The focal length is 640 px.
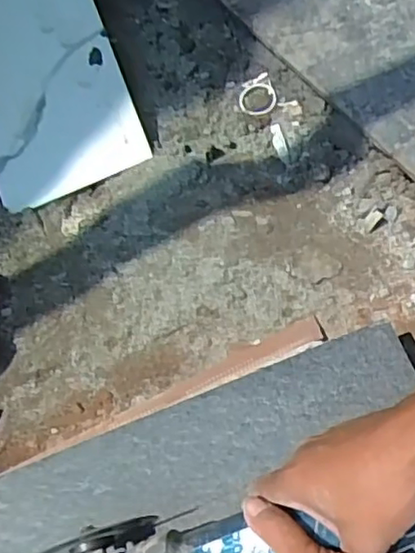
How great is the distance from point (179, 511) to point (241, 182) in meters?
0.347

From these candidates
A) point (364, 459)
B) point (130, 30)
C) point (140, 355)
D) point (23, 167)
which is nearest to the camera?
point (364, 459)

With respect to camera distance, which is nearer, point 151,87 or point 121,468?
point 121,468

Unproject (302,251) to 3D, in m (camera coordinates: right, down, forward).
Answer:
(0.093, -0.024, 0.617)

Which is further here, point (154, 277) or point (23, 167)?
point (23, 167)

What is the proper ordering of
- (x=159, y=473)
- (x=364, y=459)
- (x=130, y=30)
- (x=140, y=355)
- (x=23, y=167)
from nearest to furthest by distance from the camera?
(x=364, y=459) → (x=159, y=473) → (x=140, y=355) → (x=23, y=167) → (x=130, y=30)

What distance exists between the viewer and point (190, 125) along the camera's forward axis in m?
0.744

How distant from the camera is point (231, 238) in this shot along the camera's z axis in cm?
63.6

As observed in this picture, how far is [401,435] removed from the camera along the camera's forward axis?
0.348 metres

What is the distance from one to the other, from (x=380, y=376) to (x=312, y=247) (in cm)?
16.9

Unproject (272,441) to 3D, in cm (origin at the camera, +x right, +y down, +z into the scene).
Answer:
(5.0, 12.8, 48.5)

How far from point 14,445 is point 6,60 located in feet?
1.381

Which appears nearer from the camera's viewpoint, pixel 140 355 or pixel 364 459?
pixel 364 459

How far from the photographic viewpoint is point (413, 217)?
0.633 m

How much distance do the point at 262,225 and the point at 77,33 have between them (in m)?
0.297

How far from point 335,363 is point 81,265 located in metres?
0.295

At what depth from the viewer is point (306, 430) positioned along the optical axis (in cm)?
48.5

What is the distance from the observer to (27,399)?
2.109 feet

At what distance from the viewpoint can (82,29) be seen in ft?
2.381

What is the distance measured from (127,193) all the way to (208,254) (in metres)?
0.112

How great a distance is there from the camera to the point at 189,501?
0.478m

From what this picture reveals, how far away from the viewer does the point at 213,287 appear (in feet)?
2.053

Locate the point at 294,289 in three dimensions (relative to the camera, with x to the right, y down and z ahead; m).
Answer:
(0.083, 0.013, 0.603)
